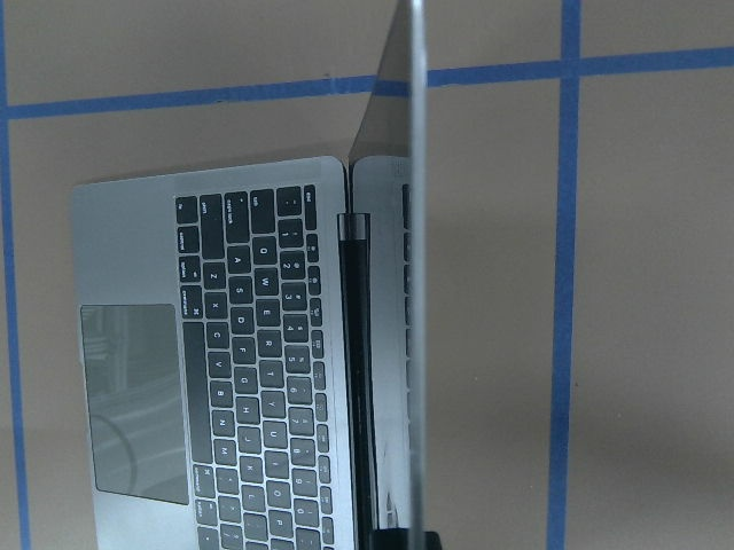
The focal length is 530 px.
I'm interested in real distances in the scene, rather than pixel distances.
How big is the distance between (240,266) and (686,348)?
0.262m

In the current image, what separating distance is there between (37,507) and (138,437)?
0.413ft

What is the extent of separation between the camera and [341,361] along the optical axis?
317 mm

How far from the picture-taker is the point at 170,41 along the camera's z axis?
356 millimetres

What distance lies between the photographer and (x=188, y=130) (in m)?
0.356

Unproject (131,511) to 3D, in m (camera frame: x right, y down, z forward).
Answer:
(-0.168, 0.168, 0.379)

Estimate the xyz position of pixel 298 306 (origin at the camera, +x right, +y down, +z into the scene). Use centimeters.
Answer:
(-4.2, 1.8, 32.4)

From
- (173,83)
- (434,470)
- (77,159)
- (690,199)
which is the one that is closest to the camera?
(690,199)

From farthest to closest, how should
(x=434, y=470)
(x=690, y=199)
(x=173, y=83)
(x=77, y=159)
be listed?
(x=77, y=159)
(x=173, y=83)
(x=434, y=470)
(x=690, y=199)

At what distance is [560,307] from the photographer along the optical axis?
303 millimetres

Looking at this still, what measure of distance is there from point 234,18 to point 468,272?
0.221 m

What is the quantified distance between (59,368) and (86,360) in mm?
29

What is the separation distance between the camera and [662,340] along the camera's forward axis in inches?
11.42

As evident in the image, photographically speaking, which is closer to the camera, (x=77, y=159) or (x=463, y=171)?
(x=463, y=171)

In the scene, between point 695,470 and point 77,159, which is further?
point 77,159

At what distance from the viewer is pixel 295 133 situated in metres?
0.337

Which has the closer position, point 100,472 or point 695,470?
point 695,470

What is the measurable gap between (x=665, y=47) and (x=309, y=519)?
33.9 cm

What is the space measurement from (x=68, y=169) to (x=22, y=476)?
0.799 ft

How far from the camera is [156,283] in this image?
359mm

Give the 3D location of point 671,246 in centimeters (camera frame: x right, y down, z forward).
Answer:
(16.4, -1.6, 28.6)

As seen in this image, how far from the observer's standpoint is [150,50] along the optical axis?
36.0 centimetres

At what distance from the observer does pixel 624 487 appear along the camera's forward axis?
11.83 inches
